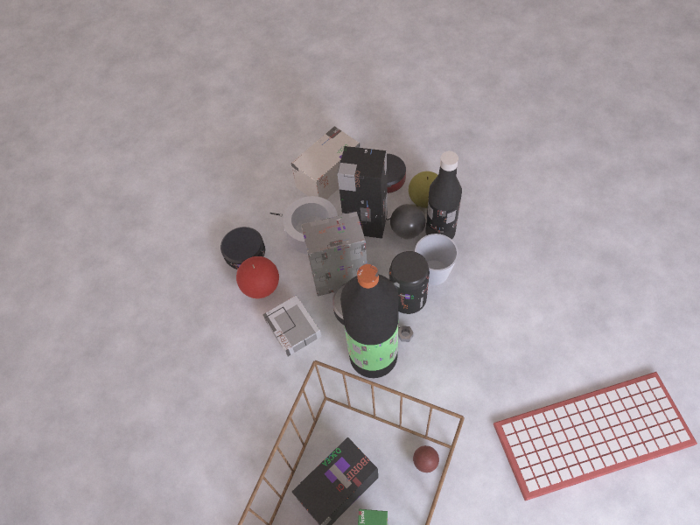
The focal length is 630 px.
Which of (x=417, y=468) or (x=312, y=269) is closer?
(x=417, y=468)

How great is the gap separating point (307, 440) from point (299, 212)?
456 mm

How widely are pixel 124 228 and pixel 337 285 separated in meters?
0.479

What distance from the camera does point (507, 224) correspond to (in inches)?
50.38

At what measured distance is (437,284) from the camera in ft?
4.005

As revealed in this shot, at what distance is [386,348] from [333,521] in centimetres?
28.5

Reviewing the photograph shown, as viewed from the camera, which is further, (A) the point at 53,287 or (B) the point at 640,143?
(B) the point at 640,143

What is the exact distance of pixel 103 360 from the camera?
46.56 inches

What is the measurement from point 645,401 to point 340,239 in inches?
23.04

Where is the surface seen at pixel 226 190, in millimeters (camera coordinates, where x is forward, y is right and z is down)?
(1363, -266, -155)

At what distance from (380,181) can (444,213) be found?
143 mm

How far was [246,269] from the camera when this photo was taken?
1.178 meters

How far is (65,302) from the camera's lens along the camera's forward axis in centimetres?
124.9

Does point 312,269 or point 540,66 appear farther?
point 540,66

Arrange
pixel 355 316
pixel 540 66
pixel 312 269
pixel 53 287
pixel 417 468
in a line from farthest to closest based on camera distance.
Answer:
1. pixel 540 66
2. pixel 53 287
3. pixel 312 269
4. pixel 417 468
5. pixel 355 316

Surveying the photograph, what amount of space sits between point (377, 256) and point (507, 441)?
425mm

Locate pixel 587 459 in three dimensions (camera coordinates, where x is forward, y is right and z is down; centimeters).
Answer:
(103.2, 38.7, 32.1)

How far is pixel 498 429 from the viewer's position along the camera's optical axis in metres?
1.064

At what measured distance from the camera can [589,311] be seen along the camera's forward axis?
1175 millimetres

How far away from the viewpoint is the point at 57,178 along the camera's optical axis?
1.407m

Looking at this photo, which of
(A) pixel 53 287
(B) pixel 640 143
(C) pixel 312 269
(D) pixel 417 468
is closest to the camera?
(D) pixel 417 468

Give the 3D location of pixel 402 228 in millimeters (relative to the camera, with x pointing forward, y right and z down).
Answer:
(1227, 101, -65)

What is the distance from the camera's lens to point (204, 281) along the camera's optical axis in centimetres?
125.5
